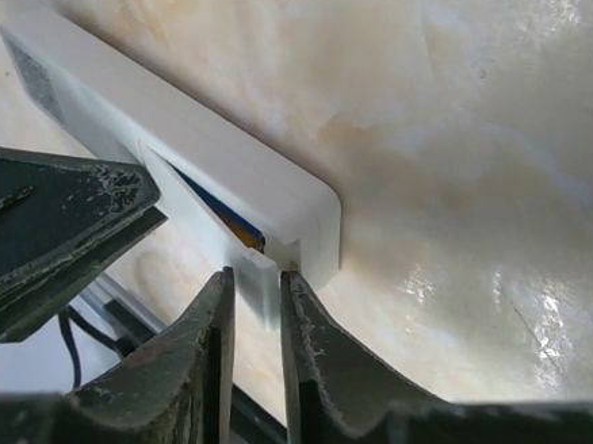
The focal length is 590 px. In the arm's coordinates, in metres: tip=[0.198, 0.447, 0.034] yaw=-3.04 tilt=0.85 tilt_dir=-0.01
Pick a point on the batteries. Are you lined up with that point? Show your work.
Batteries: pixel (232, 224)
Going straight down, the gripper lands at: (259, 280)
Offset right in the picture ≈ -0.012 m
Offset up in the picture ≈ 0.011 m
Picture right, in the arm's axes = (cos(yaw), sin(yaw)) = (cos(-3.04), sin(-3.04)) = (-0.995, -0.101)
Picture up, in the arm's axes = (-sin(yaw), cos(yaw)) = (0.101, -0.995)
Move = offset right · picture right + offset up · picture up = -0.012 · (-0.995, -0.101) + 0.011 · (0.101, -0.995) = (0.013, -0.010) m
Goal = tip + move = (0.198, 0.447) + (0.013, -0.010) = (0.211, 0.437) m
Length of the move = √(0.013² + (-0.010)²) = 0.016 m
Lined up (within 0.02 m)? 0.016 < 0.02, so yes
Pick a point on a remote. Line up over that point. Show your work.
Remote: pixel (163, 149)
Going straight down, the gripper lands at: (259, 280)
Offset right in the picture ≈ -0.039 m
Offset up in the picture ≈ 0.018 m
Picture right, in the arm's axes = (cos(yaw), sin(yaw)) = (cos(-3.04), sin(-3.04)) = (-0.995, -0.101)
Picture up, in the arm's axes = (-sin(yaw), cos(yaw)) = (0.101, -0.995)
Move = offset right · picture right + offset up · picture up = -0.039 · (-0.995, -0.101) + 0.018 · (0.101, -0.995) = (0.041, -0.014) m
Goal = tip + move = (0.198, 0.447) + (0.041, -0.014) = (0.239, 0.433) m
Length of the move = √(0.041² + (-0.014)²) = 0.043 m
Lined up before the move (within 0.02 m)? 0.043 ≥ 0.02, so no
